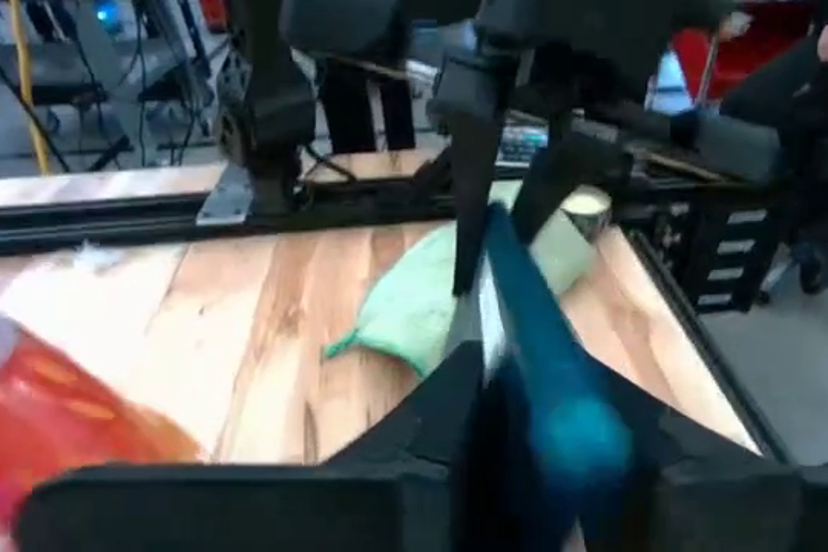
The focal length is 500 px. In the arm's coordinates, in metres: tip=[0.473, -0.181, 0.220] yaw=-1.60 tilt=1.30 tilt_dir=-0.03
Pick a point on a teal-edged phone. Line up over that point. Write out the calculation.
Teal-edged phone: pixel (543, 368)
Where the gripper would land: (523, 367)
Gap right in the picture ≈ 0.000 m
Gap up in the picture ≈ -0.023 m
Picture right, in the arm's axes = (cos(yaw), sin(yaw)) = (cos(-1.60), sin(-1.60)) = (-0.029, -1.000)
Picture up, in the arm's axes = (-sin(yaw), cos(yaw)) = (1.000, -0.029)
Move = gap right * picture right + gap up * picture up = 0.000 * (-0.029, -1.000) + (-0.023) * (1.000, -0.029) = (-0.023, 0.001) m
New position = tip + move = (0.473, -0.181) + (-0.023, 0.001) = (0.450, -0.180) m
Distance to move = sqrt((-0.023)^2 + 0.001^2) = 0.023 m
Lined up before moving (within 0.02 m)? 0.023 >= 0.02, so no
